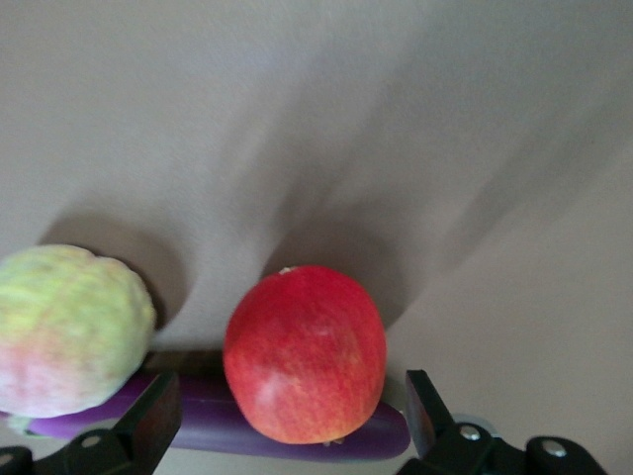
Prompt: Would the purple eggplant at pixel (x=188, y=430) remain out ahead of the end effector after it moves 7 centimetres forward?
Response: no

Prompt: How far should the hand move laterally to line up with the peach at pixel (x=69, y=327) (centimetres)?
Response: left 8.8

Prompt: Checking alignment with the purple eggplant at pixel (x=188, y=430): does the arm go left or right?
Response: left

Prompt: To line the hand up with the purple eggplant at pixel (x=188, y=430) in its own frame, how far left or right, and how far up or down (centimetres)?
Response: left 5.6 and down 4.2

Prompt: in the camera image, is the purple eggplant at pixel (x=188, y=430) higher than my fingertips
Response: no

